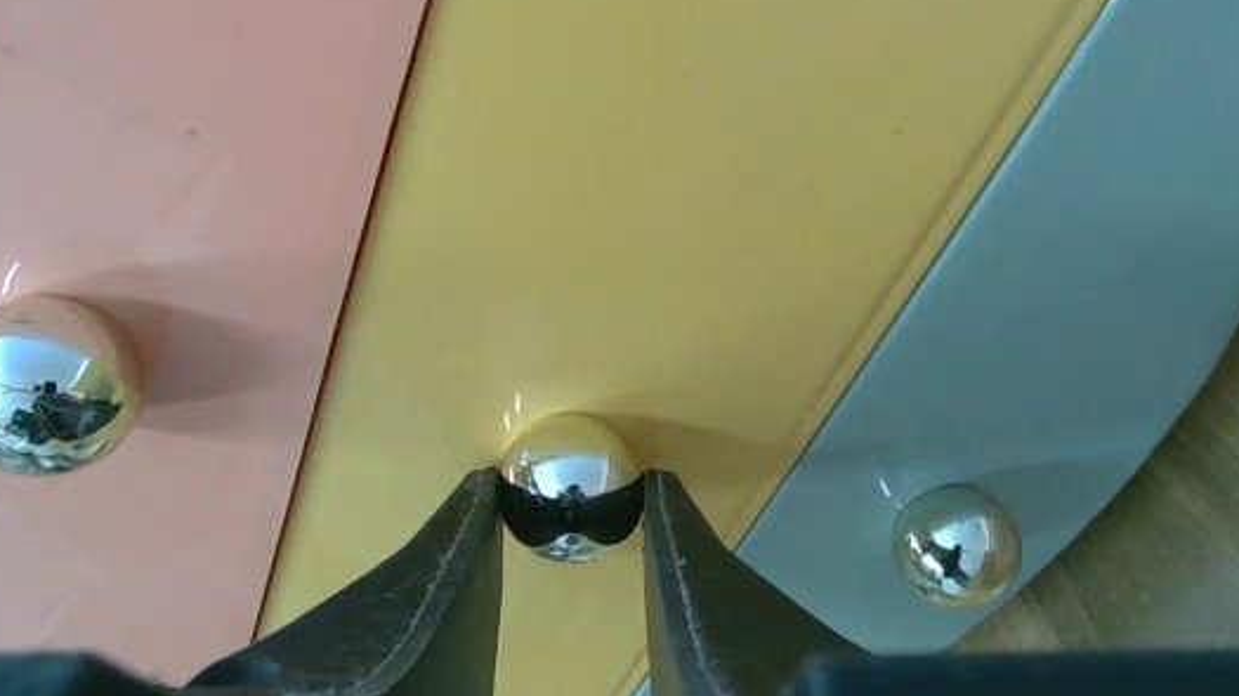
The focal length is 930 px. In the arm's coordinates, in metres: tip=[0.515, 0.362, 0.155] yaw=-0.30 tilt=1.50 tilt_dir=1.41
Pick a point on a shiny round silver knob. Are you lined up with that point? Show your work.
Shiny round silver knob: at (562, 456)
Spot straight below the gripper: (897, 545)
Error right in the image ≈ 0.012 m (measured parallel to the ground, though from here the point appears left of the landing spot)
Error up in the image ≈ -0.002 m
Image right, in the arm's axes = (cos(yaw), sin(yaw)) = (cos(-0.30), sin(-0.30)) = (0.955, -0.296)
Image up, in the arm's axes = (-sin(yaw), cos(yaw)) = (0.296, 0.955)
Move = error right × image right + error up × image up = 0.012 × (0.955, -0.296) + (-0.002) × (0.296, 0.955) = (0.011, -0.005) m
Target = tip + move = (0.515, 0.362) + (0.011, -0.005) = (0.526, 0.357) m
Distance to move = √(0.011² + (-0.005)²) = 0.012 m
Lined up (within 0.02 m)? 0.012 < 0.02, so yes
